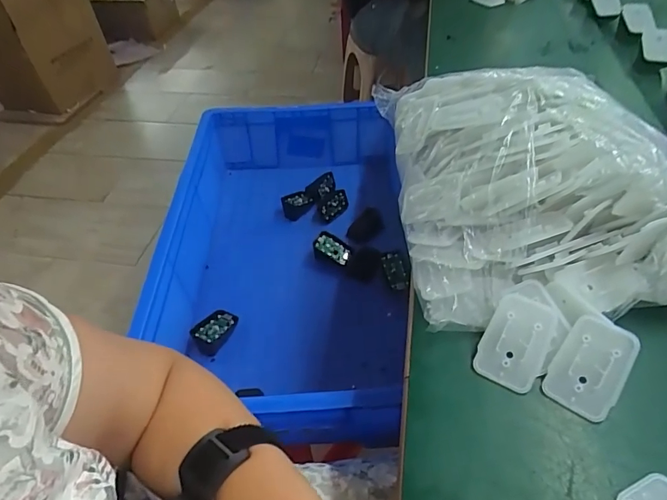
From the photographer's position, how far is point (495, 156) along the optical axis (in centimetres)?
38.9

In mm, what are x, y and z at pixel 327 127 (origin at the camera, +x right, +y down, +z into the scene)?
(-12, -241, 859)

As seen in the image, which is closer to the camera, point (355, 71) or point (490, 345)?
point (490, 345)

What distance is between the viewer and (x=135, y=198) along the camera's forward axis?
1557 mm

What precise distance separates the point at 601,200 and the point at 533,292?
9.2 cm

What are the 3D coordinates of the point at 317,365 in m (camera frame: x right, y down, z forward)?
(-0.022, 0.167, 0.634)

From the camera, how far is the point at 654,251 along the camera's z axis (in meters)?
0.326

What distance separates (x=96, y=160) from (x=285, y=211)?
3.803ft

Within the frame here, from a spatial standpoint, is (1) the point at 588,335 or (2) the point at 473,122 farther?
(2) the point at 473,122

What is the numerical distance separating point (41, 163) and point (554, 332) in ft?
5.842

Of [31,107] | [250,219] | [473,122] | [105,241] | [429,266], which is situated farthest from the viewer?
[31,107]

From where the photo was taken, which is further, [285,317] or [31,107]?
[31,107]

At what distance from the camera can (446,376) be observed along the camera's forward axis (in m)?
0.342

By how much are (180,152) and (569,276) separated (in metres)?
1.624

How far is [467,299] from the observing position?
359 millimetres

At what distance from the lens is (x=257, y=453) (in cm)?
24.8

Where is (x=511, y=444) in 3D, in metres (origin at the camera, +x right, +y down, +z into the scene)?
(0.122, 0.133, 0.299)

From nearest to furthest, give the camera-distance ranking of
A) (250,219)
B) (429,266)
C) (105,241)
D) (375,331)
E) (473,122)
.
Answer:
(429,266) < (473,122) < (375,331) < (250,219) < (105,241)

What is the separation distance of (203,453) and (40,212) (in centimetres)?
155.4

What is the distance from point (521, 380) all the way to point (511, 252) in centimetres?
10.1

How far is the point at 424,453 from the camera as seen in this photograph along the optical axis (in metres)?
0.302

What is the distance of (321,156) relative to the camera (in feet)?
3.035

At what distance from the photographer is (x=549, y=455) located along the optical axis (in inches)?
11.53
